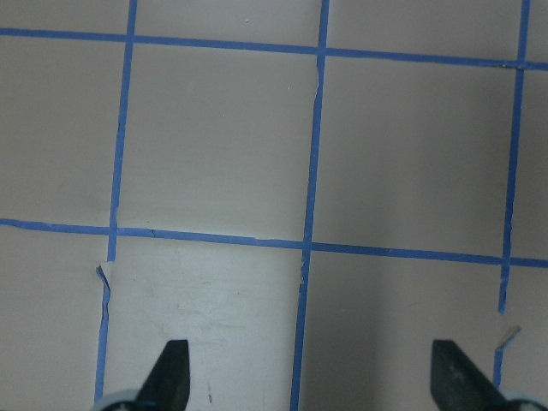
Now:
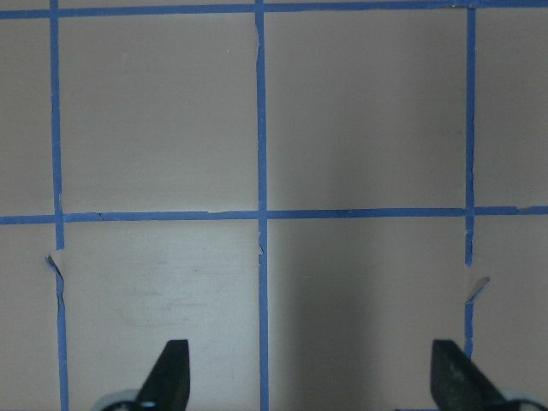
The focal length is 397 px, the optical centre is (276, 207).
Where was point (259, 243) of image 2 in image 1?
[301, 273]
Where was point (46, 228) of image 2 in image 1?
[100, 239]
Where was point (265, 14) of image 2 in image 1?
[327, 57]
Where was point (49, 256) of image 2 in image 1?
[99, 267]
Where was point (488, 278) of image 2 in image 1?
[519, 328]
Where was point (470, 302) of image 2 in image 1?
[500, 350]
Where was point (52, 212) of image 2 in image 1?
[107, 225]
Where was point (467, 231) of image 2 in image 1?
[501, 280]
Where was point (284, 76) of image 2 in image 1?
[339, 117]
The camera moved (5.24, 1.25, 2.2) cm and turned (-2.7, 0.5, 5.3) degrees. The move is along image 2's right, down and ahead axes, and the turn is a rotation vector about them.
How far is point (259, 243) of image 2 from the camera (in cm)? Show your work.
In image 1: (301, 273)
Lens distortion: small
Without the rotation = (301, 273) rotated by (2.7, -0.5, -5.3) degrees = (302, 251)
Disparity in x = 302 - 259 = 43 px
Pixels from centre = 302 - 276 = 26 px
Depth = (focal length · move right - pixels from centre · move ahead) / disparity = (397 · 5.24 - 26 · 2.2) / 43 = (2080.28 - 57.2) / 43 = 2023.08 / 43 = 47.0 cm
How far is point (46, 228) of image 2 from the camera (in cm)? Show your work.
In image 1: (100, 239)
Lens distortion: small
Without the rotation = (100, 239) rotated by (2.7, -0.5, -5.3) degrees = (99, 237)
Disparity in x = 99 - 46 = 53 px
Pixels from centre = 99 - 276 = -177 px
Depth = (focal length · move right - pixels from centre · move ahead) / disparity = (397 · 5.24 - (-177) · 2.2) / 53 = (2080.28 - (-389.4)) / 53 = 2469.68 / 53 = 46.6 cm
